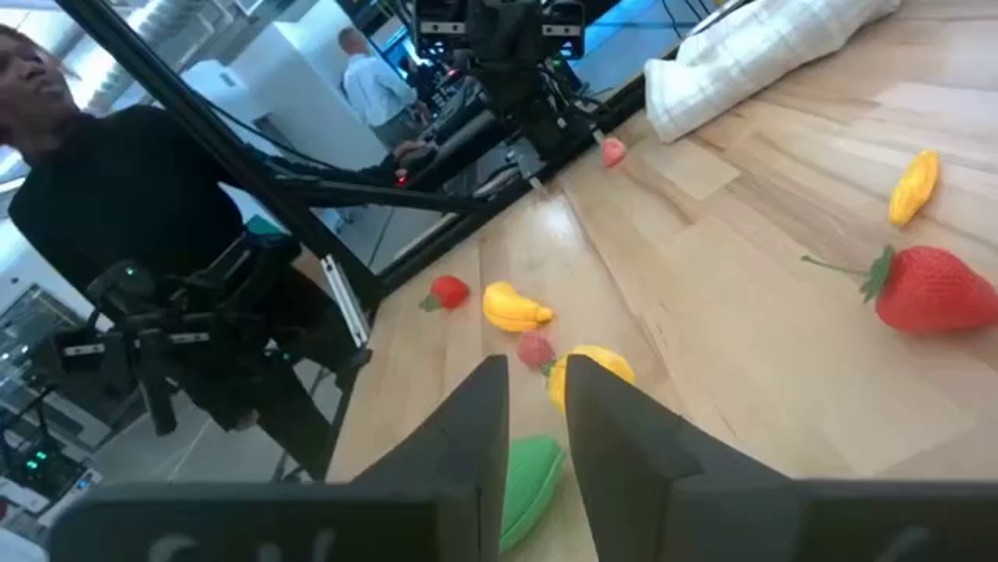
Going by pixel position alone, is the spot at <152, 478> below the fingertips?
Yes
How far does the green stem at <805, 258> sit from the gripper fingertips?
26.8 centimeters
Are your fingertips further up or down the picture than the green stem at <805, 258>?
Down
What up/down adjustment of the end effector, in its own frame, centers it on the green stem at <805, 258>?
3.7 centimeters down
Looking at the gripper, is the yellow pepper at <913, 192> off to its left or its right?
Right
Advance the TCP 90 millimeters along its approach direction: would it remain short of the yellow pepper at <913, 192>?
Yes
